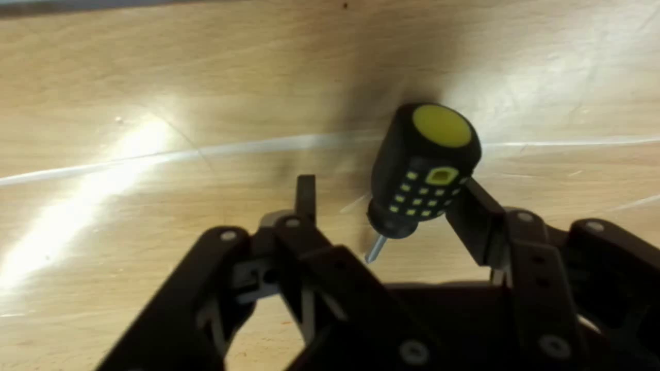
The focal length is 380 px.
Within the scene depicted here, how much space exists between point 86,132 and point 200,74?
0.056 m

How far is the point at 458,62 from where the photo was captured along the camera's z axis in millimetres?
148

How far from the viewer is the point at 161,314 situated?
8.3cm

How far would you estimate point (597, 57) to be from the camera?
151 millimetres

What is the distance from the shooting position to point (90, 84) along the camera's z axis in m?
0.142

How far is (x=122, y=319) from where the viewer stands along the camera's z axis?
0.239 m

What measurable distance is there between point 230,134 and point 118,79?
0.148 feet

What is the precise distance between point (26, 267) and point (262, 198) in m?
0.137

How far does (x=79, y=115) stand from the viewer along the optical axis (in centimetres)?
15.0

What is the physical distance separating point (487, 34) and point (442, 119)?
0.116ft

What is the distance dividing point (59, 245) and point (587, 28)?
0.258 metres

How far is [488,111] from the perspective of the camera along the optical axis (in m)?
0.163

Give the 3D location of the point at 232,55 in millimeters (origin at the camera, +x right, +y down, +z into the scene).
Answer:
(-37, -49, 139)

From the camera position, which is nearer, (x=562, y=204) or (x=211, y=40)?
(x=211, y=40)

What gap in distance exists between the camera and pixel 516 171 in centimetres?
18.5

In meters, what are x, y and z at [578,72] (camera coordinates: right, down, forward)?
(0.101, -0.047, 0.154)

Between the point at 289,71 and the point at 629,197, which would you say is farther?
the point at 629,197

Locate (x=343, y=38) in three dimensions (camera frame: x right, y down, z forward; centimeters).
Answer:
(0.4, -5.5, 13.9)

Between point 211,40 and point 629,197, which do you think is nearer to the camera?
point 211,40

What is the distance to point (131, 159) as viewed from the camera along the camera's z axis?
16.5cm

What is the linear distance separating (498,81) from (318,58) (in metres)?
0.074
